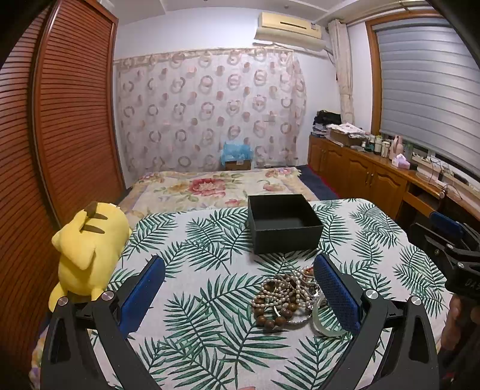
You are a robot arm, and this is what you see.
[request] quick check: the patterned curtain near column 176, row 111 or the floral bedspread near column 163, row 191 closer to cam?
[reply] the floral bedspread
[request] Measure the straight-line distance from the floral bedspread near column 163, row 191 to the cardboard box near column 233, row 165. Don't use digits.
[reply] thirty-nine inches
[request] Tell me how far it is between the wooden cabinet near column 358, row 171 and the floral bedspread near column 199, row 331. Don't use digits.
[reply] sixty-nine inches
